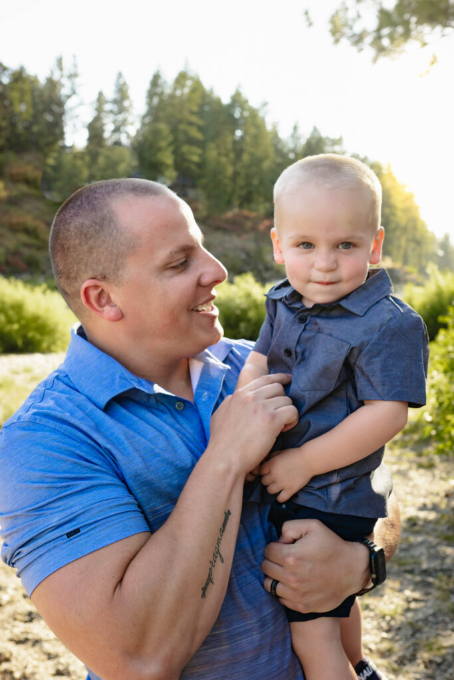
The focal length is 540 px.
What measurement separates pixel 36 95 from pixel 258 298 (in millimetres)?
41633

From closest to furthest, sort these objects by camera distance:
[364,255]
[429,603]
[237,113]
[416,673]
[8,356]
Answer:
[364,255] → [416,673] → [429,603] → [8,356] → [237,113]

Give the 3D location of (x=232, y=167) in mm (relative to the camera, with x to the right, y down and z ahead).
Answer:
(501, -14490, 45156)

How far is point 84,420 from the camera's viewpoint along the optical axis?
5.26 ft

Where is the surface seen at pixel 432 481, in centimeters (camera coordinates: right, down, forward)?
(223, 154, 585)

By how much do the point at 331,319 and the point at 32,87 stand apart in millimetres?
51964

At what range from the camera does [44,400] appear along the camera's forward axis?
65.4 inches

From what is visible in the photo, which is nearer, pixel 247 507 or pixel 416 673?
pixel 247 507

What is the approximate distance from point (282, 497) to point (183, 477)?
1.10ft

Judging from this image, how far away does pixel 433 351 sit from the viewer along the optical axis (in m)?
6.39

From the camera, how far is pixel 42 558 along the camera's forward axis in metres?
1.34

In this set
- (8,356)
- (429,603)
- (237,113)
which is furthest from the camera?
(237,113)

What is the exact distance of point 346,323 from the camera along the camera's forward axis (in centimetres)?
175

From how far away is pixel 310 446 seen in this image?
172cm

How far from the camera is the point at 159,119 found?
140 ft

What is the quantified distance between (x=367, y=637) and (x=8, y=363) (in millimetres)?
9109

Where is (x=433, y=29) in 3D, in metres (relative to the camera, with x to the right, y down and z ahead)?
(2.51, -3.78, 6.57)

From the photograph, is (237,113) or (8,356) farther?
(237,113)

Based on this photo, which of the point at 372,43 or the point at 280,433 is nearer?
the point at 280,433

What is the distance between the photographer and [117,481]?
4.97 ft

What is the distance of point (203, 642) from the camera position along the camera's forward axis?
1603 millimetres

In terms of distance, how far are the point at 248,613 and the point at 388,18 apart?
751 cm

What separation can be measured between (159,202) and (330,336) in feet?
2.61
